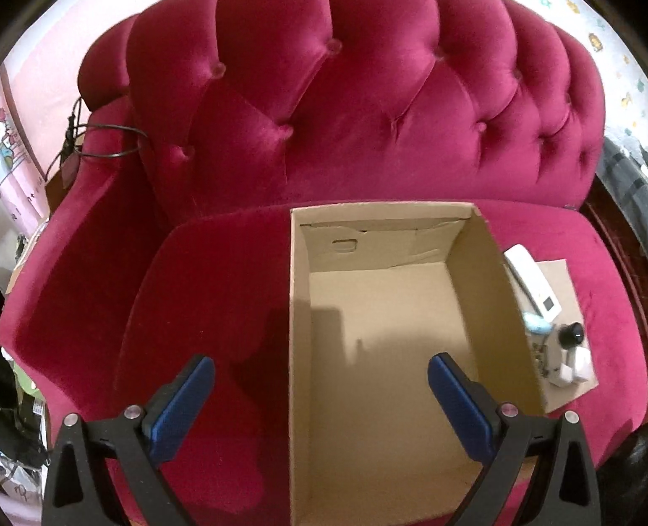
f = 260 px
Prompt: How far away does the open cardboard box at x=387, y=348 sit from the point where this was shot? Answer in millimetres.
Response: 286 millimeters

Prompt: Which of these two is further from the camera: the white remote at x=534, y=288, point x=261, y=220?
Response: point x=261, y=220

Prompt: Am I right that point x=299, y=258 is closer to the camera than point x=457, y=386, or not?
Response: no

Prompt: Looking at this photo, what's the depth of point x=212, y=216? Answer in millimetres.
Response: 471 millimeters

Prompt: If I drew a straight line from point x=240, y=333 to the white remote at x=534, y=288, how long would it be? Answer in millimetres.
Response: 428 millimeters

